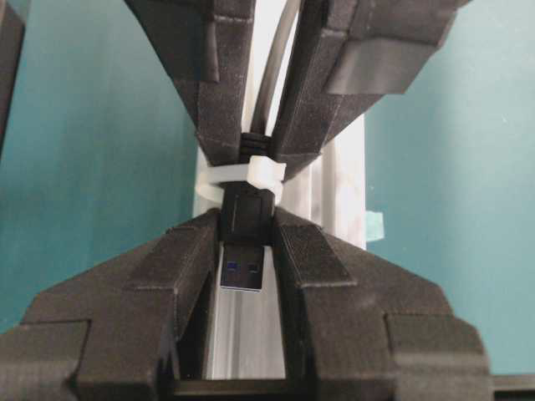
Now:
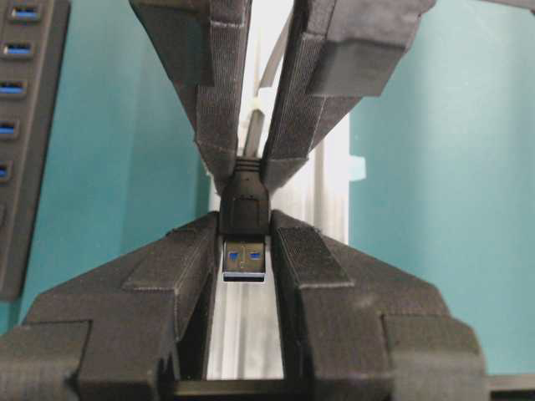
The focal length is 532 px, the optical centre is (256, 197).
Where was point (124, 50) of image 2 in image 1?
[89, 71]
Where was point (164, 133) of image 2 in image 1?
[135, 174]
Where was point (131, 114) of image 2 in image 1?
[95, 150]
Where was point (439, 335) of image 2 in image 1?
on the gripper
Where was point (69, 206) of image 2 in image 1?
[16, 268]
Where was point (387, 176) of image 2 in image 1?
[412, 229]
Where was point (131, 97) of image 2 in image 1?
[96, 129]
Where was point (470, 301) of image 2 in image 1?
hidden
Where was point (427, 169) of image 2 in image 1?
[462, 220]
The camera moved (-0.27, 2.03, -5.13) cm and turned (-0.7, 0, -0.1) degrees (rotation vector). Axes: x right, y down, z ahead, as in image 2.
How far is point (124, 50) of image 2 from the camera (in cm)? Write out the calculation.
Match in image 1: (89, 71)
Lens distortion: small
Corrected for the turn = (89, 71) rotated by (0.7, 0, 0.1) degrees = (89, 64)
Shift in x = 89 - 124 = -35 px
Pixels from centre = 89 - 256 = -167 px
Depth = (focal length * move right - pixels from centre * move ahead) / shift = (532 * (-0.27) - (-167) * (-5.13)) / (-35) = (-143.64 - 856.71) / (-35) = -1000.35 / (-35) = 28.6 cm
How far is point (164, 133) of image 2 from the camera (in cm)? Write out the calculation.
Match in image 1: (135, 174)
Lens distortion: small
Corrected for the turn = (135, 174) rotated by (0.7, 0, 0.1) degrees = (135, 167)
Shift in y = 167 - 133 = 34 px
Pixels from centre = 167 - 197 = -30 px
Depth = (focal length * move down - pixels from centre * move ahead) / shift = (532 * 2.03 - (-30) * (-5.13)) / 34 = (1079.96 - 153.9) / 34 = 926.06 / 34 = 27.2 cm
